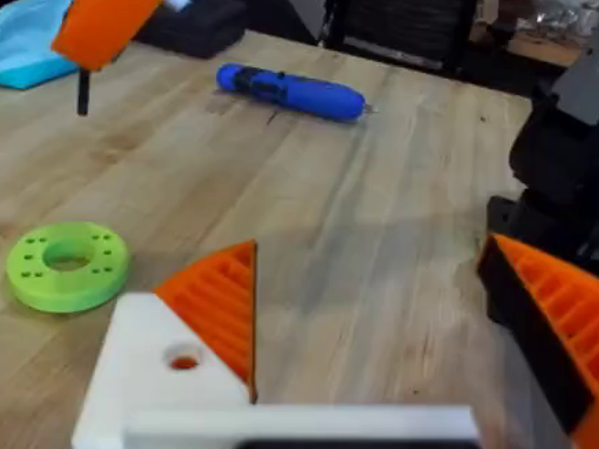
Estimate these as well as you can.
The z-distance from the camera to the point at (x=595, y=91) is 39.2 cm.
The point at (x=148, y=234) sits 43.2 cm from the camera.
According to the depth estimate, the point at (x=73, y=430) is 28.0 cm from the camera.
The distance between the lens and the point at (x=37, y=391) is 29.4 cm.
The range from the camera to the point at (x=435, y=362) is 37.8 cm.
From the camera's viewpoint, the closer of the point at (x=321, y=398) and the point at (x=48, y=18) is the point at (x=321, y=398).
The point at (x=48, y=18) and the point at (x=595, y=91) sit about 61.9 cm from each other.
